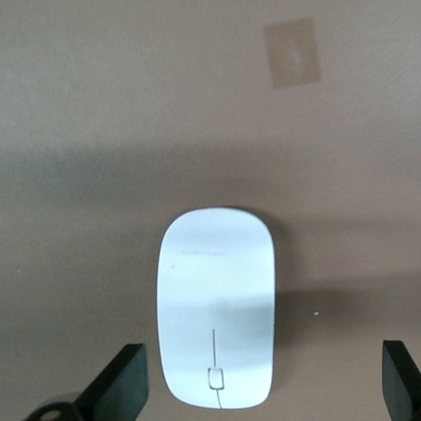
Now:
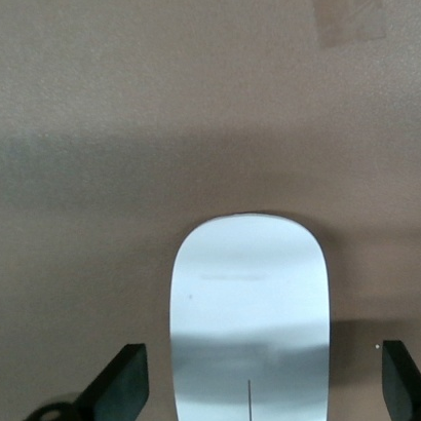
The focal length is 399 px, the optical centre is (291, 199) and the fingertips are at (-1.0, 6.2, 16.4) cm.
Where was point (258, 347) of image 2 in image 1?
[221, 305]
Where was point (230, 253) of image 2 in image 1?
[203, 235]
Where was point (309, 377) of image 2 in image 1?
[258, 330]
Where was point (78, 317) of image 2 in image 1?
[89, 283]
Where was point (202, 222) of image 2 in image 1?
[184, 213]
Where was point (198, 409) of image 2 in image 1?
[176, 350]
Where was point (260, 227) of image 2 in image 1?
[226, 217]
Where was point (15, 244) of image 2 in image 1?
[44, 226]
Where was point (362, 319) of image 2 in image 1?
[304, 292]
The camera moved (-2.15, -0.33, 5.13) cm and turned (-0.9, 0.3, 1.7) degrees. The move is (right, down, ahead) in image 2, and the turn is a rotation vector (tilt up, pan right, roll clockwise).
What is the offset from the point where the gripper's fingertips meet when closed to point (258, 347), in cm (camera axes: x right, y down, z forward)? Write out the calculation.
In image 1: (221, 305)
Lens distortion: small
Without the rotation = (221, 305) rotated by (0.9, -0.3, -1.7) degrees = (222, 300)
Parallax in y = 300 - 347 = -47 px
Pixels from centre = 300 - 199 = 101 px
Depth = (focal length * move down - pixels from centre * move ahead) / parallax = (399 * (-0.33) - 101 * 5.13) / (-47) = (-131.67 - 518.13) / (-47) = -649.8 / (-47) = 13.8 cm
Right of the camera = (x - centre x) * depth / focal length = (258 - 291) * 13.8 / 399 = -1.1 cm
Down from the camera = (y - centre y) * depth / focal length = (347 - 199) * 13.8 / 399 = 5.1 cm
Offset = (right, down, depth) - fingertips = (-1.1, 5.1, 13.8) - (-1.0, 6.2, 16.4) = (-0.1, -1.1, -2.6) cm
Would the fingertips close on that exact spot? maybe
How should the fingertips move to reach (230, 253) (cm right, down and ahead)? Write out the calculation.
In image 1: (203, 235)
Lens distortion: small
Without the rotation = (203, 235) rotated by (0.9, -0.3, -1.7) degrees = (202, 231)
Parallax in x = 202 - 230 = -28 px
Pixels from centre = 202 - 291 = -89 px
Depth = (focal length * move right - pixels from centre * move ahead) / parallax = (399 * (-2.15) - (-89) * 5.13) / (-28) = (-857.85 - (-456.57)) / (-28) = -401.28 / (-28) = 14.3 cm
Right of the camera = (x - centre x) * depth / focal length = (230 - 291) * 14.3 / 399 = -2.2 cm
Down from the camera = (y - centre y) * depth / focal length = (253 - 199) * 14.3 / 399 = 1.9 cm
Offset = (right, down, depth) - fingertips = (-2.2, 1.9, 14.3) - (-1.0, 6.2, 16.4) = (-1.2, -4.3, -2.1) cm
Would the fingertips close on that exact spot? no
